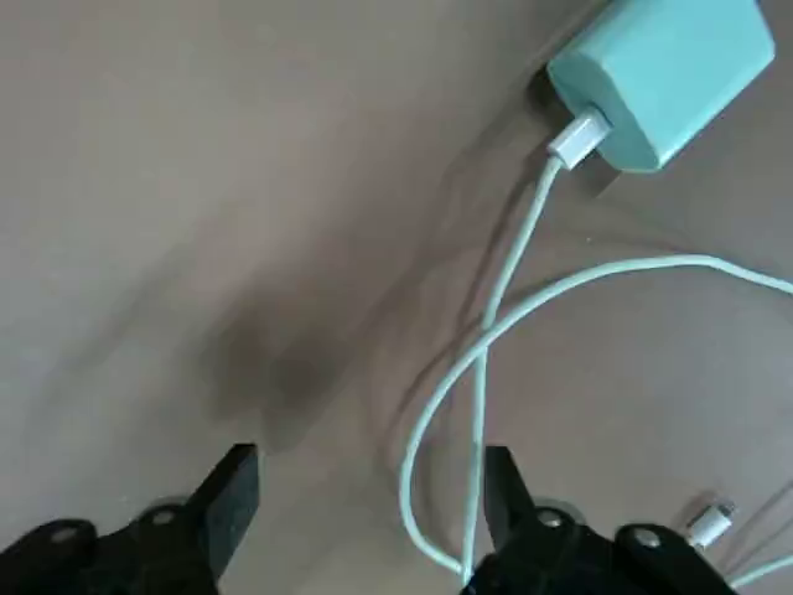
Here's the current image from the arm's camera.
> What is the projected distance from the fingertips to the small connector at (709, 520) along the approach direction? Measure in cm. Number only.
5.6
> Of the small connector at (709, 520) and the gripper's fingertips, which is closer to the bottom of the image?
the small connector at (709, 520)
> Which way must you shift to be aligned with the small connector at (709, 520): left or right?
right
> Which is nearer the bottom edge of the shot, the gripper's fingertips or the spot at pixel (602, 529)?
the spot at pixel (602, 529)
